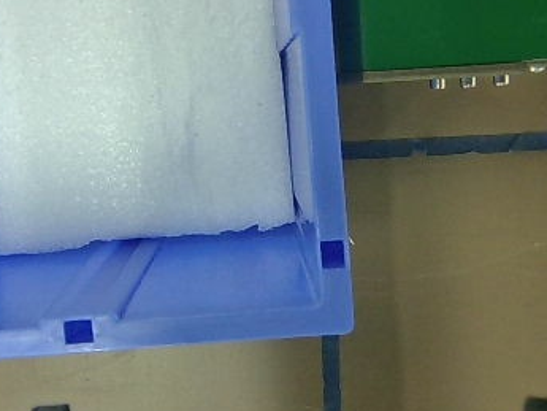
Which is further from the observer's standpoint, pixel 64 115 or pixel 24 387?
pixel 24 387

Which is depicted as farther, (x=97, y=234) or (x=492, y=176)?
(x=492, y=176)

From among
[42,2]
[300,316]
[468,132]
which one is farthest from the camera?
[468,132]

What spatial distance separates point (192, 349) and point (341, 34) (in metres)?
0.201

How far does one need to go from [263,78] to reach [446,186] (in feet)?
0.402

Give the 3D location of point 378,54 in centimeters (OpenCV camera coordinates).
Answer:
(4.7, -6.7, 32.8)

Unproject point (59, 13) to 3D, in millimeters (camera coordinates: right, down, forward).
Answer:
(-108, -97, 361)

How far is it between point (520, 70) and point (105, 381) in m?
0.280

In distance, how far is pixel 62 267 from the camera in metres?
0.350

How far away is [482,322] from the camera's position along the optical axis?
1.405 feet

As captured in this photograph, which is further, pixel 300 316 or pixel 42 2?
pixel 42 2

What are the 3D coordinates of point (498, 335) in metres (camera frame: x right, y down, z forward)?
(0.127, 0.073, 0.430)

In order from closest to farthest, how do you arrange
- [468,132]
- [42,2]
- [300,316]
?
1. [300,316]
2. [42,2]
3. [468,132]

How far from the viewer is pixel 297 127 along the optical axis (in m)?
0.312

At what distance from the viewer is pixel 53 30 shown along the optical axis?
36.2 centimetres

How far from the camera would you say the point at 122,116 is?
0.370 meters

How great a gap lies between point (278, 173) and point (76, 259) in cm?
11.0

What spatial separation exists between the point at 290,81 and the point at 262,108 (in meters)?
0.049

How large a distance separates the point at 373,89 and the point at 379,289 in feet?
0.369

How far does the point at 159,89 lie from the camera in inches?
14.53

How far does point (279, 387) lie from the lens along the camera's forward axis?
0.430 m

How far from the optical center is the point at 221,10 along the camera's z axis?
0.364 metres

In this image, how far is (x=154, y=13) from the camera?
36.3cm
